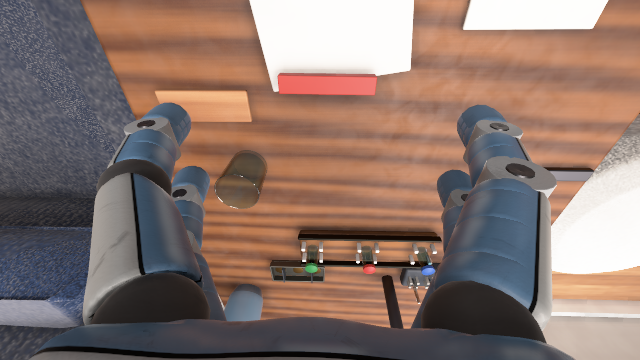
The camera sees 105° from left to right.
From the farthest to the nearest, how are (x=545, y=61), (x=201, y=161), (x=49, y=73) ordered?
(x=49, y=73)
(x=201, y=161)
(x=545, y=61)

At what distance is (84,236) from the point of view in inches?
20.43

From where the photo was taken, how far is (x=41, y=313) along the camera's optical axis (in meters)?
0.436

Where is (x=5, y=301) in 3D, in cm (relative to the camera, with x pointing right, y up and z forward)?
(-52.4, -20.2, 41.4)

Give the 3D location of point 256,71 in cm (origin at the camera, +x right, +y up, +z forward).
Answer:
(-9.1, 15.6, 35.7)

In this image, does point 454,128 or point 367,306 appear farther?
point 367,306

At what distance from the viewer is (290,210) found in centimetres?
51.8

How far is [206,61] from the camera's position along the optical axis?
1.153 feet

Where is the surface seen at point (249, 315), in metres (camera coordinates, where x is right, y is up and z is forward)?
(-0.175, -0.337, 0.618)

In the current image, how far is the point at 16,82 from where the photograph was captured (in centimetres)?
55.7

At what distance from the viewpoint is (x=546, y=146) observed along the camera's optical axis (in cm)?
41.4

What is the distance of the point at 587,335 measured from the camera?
1895 millimetres

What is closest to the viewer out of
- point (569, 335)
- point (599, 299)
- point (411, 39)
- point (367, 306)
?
point (411, 39)

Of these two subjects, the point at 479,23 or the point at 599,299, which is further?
the point at 599,299

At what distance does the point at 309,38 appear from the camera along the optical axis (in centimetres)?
31.1

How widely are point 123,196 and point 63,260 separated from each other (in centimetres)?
61.0

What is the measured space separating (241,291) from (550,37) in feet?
2.548

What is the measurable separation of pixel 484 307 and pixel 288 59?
1.129ft

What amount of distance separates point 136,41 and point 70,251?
0.428m

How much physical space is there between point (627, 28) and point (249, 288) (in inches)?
32.92

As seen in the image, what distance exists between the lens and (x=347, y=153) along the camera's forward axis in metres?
0.433

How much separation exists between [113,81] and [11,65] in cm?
33.3

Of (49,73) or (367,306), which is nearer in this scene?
(49,73)
